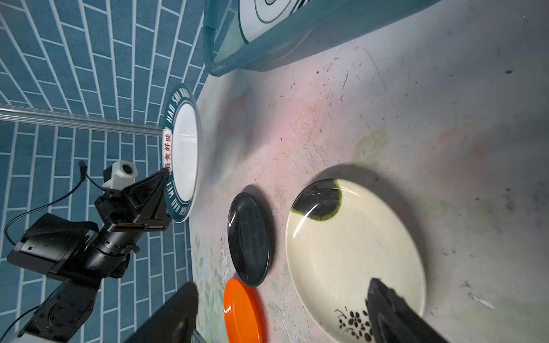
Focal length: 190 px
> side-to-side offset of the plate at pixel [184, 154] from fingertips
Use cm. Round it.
left 14cm
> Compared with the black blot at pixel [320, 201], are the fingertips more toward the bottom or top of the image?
bottom
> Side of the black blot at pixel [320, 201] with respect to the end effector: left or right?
right
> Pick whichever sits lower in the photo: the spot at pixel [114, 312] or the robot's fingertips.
the spot at pixel [114, 312]
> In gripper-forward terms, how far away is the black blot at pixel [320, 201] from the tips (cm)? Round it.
approximately 12cm
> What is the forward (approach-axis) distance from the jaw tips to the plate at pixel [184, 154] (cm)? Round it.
approximately 22cm
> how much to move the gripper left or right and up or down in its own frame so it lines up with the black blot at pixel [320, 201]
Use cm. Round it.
right 5cm; down 3cm
